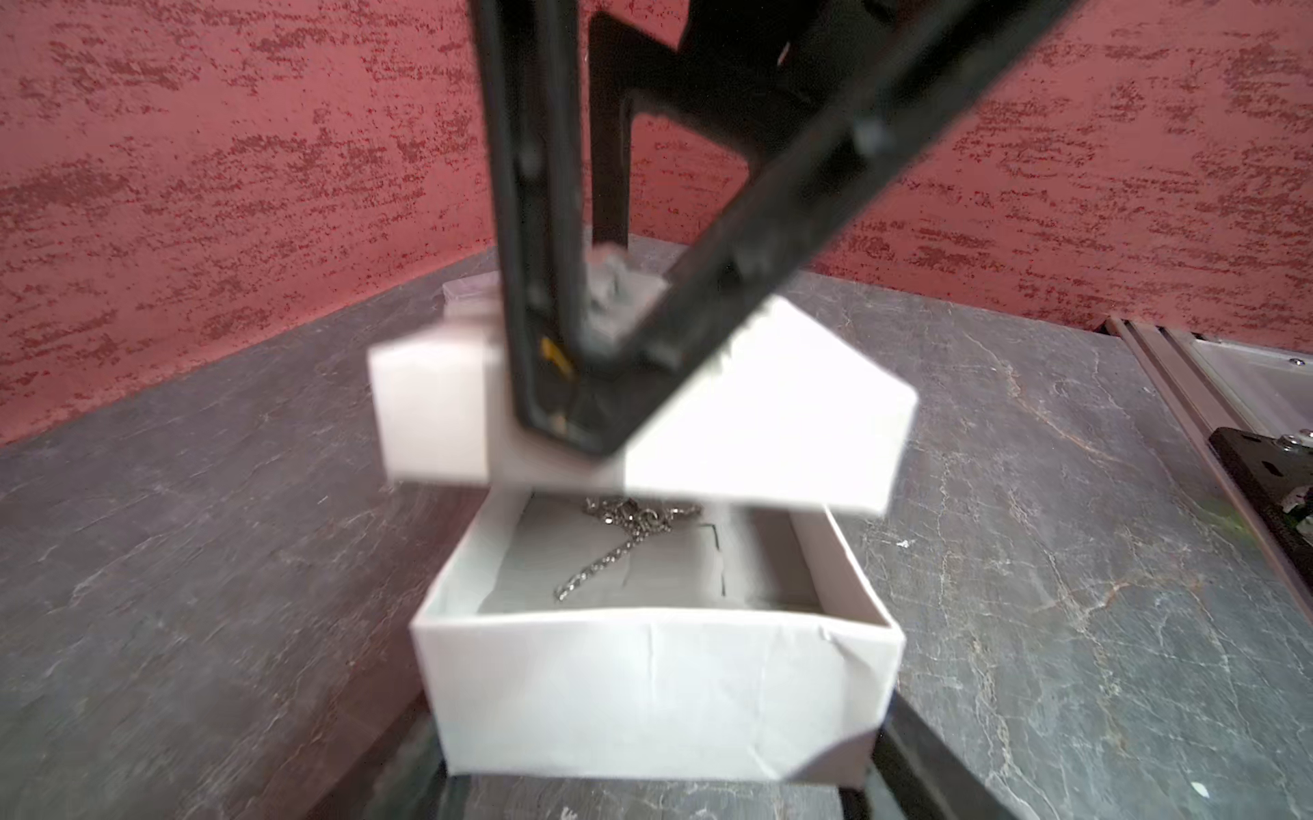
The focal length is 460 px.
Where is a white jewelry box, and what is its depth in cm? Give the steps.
Pixel: (713, 664)
Opposite edges: (411, 628), (904, 644)
Size in pixels = √((904 - 411)² + (644 - 628)²) = 493 px
Physical size ≈ 7.0 cm
Depth = focal length × physical size / size in pixels = 460 × 7.0 / 493 = 6.5 cm
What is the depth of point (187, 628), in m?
0.208
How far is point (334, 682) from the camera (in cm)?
19.3
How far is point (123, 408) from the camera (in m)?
0.325
